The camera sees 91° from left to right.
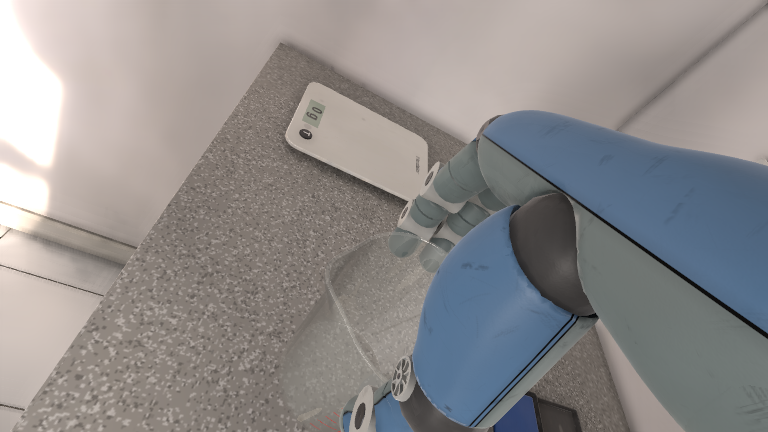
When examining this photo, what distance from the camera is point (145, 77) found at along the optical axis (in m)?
0.736

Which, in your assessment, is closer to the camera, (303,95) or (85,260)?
(303,95)

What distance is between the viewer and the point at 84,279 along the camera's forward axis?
43.58 inches

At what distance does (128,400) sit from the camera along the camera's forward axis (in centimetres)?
26.9

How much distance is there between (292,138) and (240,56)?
1.009ft

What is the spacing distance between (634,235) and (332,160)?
44.7 cm

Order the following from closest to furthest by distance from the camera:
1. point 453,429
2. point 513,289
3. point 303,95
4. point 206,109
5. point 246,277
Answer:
point 513,289 → point 453,429 → point 246,277 → point 303,95 → point 206,109

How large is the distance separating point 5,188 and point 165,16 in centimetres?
75.7

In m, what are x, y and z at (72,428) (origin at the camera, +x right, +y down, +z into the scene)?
(-0.202, 0.138, 0.246)

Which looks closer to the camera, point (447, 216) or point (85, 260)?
point (447, 216)

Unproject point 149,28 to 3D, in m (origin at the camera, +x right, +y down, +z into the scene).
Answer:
(-0.411, -0.329, 0.668)

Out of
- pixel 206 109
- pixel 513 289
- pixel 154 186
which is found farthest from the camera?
pixel 154 186

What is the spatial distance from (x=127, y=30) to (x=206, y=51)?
0.137 metres

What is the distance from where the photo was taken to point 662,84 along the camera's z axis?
665 millimetres

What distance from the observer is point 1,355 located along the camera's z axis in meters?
0.925

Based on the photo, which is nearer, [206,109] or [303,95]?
[303,95]

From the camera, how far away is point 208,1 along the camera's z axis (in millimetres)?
628

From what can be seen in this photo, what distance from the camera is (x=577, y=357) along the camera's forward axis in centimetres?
53.8

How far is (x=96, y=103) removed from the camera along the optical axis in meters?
0.787

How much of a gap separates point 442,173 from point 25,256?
1.343 m

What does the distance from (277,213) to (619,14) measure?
0.600 meters

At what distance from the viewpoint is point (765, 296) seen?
0.061 m

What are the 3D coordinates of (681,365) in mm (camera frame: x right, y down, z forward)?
(56, 28, 71)
